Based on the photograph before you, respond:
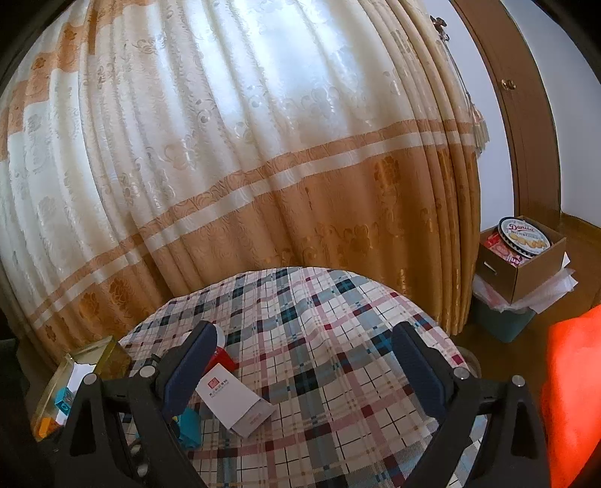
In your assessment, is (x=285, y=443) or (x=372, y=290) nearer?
(x=285, y=443)

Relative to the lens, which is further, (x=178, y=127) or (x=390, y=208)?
(x=390, y=208)

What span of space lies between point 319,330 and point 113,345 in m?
0.323

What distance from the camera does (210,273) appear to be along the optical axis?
0.474 metres

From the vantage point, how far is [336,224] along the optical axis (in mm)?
573

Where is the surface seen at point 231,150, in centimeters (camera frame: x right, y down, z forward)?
(-13.2, -20.1, 38.1)

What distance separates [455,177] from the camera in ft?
1.597

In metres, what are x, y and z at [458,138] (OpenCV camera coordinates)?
(0.399, -0.308, 0.432)

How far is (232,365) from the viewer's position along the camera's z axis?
0.757 ft

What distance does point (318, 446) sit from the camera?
12.6 cm

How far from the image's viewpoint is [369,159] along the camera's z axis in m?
0.530

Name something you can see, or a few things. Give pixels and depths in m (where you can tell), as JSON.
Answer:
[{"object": "curtain", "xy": [240, 150]}, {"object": "biscuit tin", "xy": [524, 244]}, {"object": "long white box", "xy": [235, 401], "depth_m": 0.161}]

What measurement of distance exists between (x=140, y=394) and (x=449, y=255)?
2.237ft

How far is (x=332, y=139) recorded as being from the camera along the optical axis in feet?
1.539

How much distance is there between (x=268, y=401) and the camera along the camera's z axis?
18.0 cm

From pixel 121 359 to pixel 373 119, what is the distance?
740 mm

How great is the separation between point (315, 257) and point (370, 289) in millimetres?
260

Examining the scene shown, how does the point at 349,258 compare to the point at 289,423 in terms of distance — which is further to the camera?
the point at 349,258
